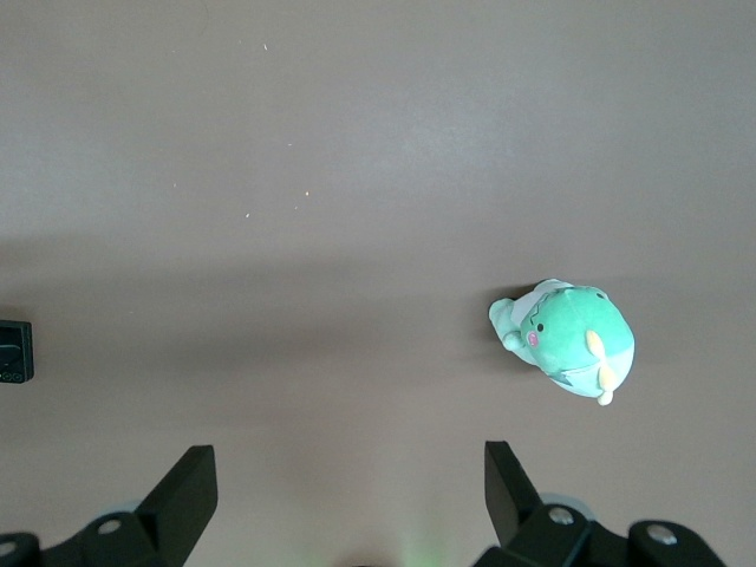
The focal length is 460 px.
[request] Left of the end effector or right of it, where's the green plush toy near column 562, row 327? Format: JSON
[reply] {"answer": "right"}
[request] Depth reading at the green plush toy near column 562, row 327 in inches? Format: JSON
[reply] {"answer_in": 17.3}
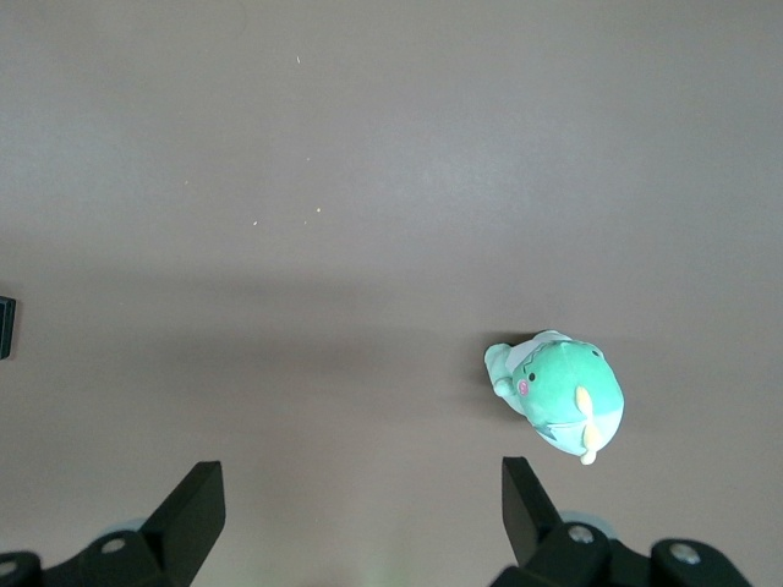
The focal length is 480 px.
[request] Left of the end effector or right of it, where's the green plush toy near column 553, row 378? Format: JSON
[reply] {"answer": "right"}
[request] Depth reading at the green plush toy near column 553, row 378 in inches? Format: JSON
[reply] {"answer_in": 17.7}
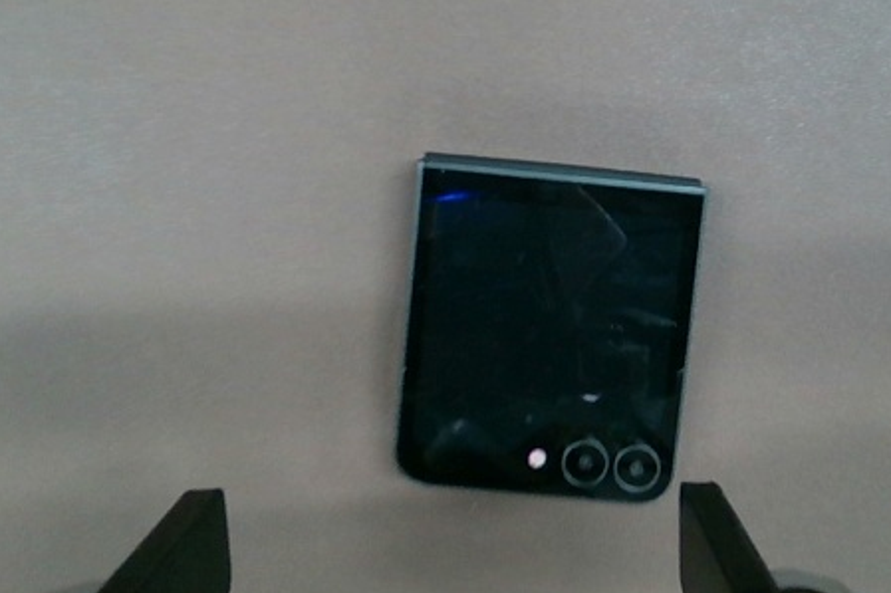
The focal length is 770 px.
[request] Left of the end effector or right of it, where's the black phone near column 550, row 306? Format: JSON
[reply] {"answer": "right"}
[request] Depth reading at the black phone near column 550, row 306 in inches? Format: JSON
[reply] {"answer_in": 7.3}
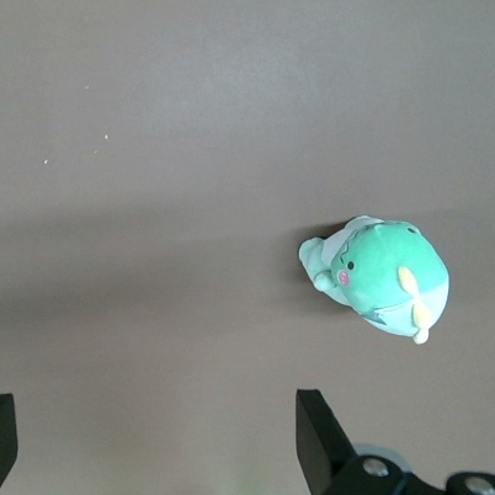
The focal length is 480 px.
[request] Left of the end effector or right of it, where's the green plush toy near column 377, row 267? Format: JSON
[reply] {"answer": "right"}
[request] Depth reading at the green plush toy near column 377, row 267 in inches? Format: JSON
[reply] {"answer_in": 17.3}
